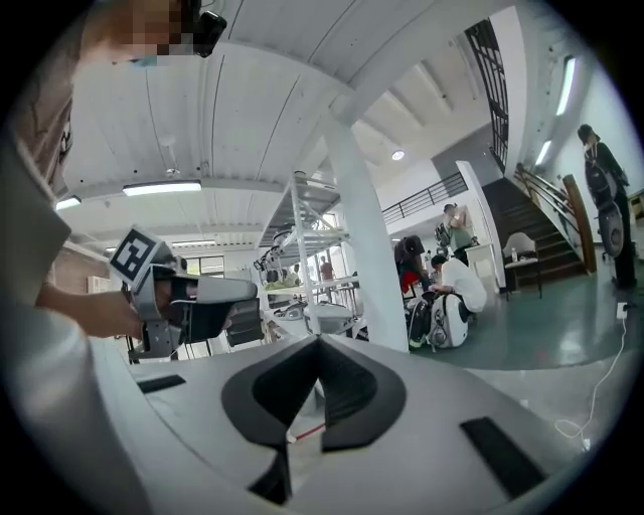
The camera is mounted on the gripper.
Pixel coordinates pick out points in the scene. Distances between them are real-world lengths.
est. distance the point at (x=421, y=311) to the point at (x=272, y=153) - 2.35 meters.
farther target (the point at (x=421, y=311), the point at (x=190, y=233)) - The point at (x=190, y=233).
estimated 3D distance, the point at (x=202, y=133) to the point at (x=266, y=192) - 1.22 meters.
